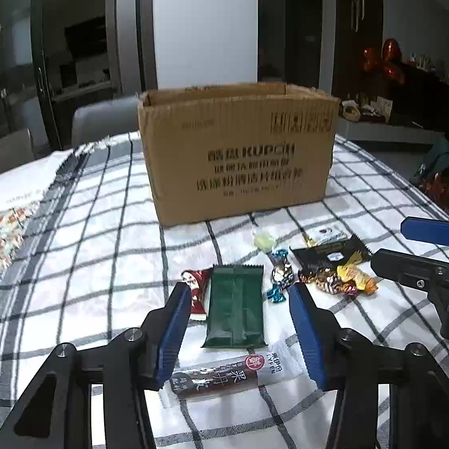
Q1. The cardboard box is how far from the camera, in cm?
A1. about 25.9 cm

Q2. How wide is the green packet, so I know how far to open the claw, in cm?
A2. about 4.6 cm

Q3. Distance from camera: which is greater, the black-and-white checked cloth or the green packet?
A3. the black-and-white checked cloth

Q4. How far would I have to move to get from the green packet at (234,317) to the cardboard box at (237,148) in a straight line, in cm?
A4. about 17.1 cm

